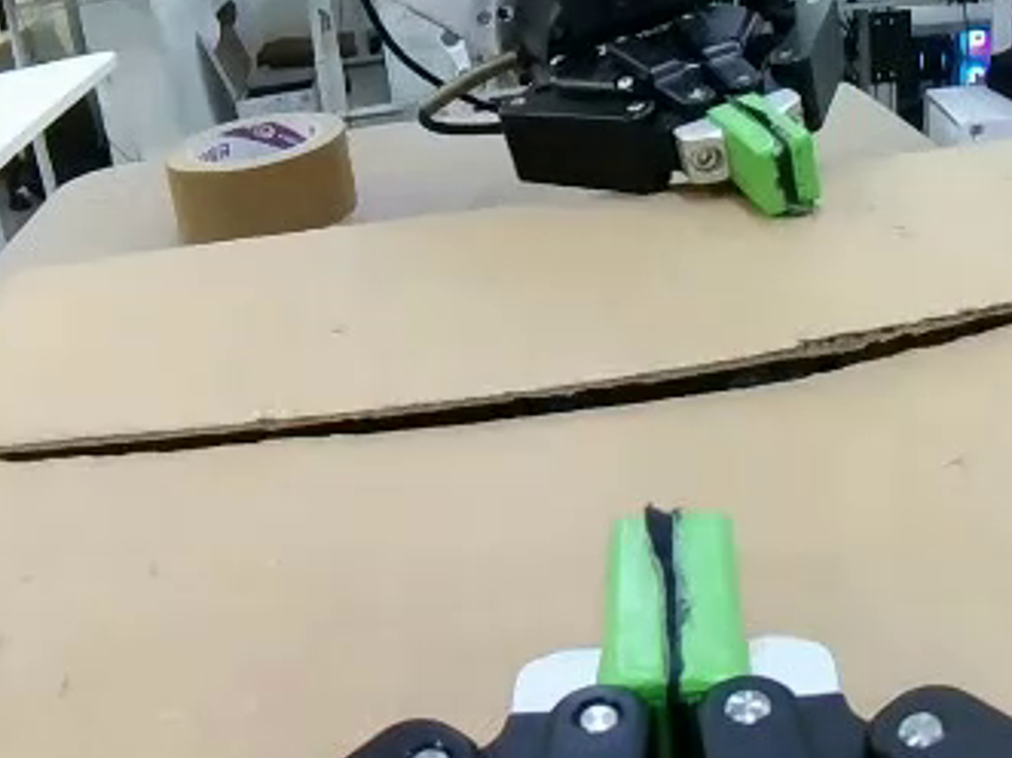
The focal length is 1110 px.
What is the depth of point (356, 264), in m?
0.30
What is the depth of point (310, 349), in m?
0.25
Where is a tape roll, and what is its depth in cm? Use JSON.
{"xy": [255, 175], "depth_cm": 59.1}
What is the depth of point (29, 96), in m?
1.14
